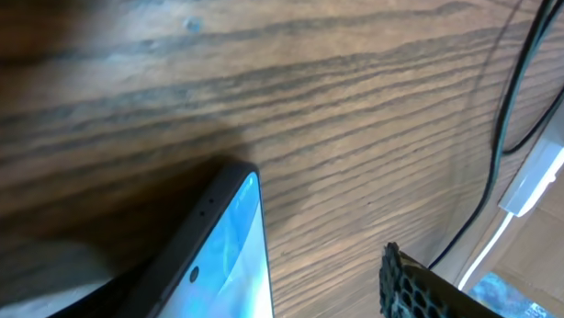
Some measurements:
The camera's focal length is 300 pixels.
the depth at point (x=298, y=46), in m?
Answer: 0.087 metres
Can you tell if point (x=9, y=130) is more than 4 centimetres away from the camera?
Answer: yes
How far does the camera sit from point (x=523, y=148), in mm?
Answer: 316 millimetres
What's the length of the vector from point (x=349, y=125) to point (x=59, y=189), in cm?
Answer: 9.5 centimetres
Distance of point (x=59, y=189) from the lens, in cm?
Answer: 6.8 centimetres
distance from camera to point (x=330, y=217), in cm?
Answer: 14.6 centimetres
